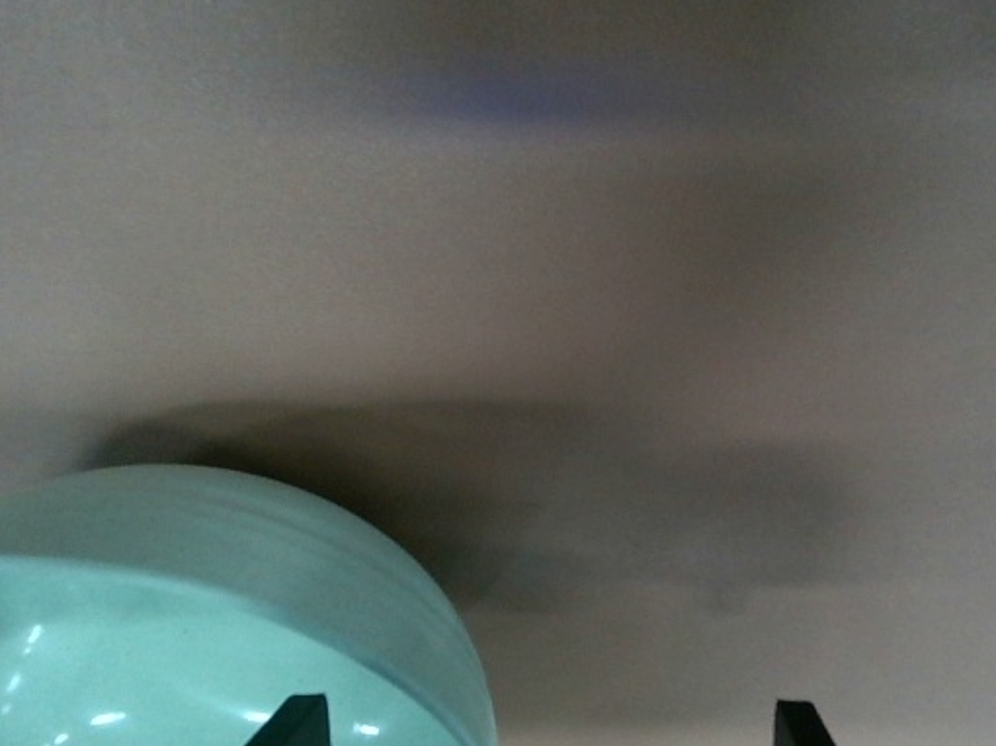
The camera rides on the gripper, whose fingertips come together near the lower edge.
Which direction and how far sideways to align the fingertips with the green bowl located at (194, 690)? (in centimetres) Probably 10.4 centimetres to the left.
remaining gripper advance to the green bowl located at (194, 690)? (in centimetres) Around 4.4 centimetres forward.
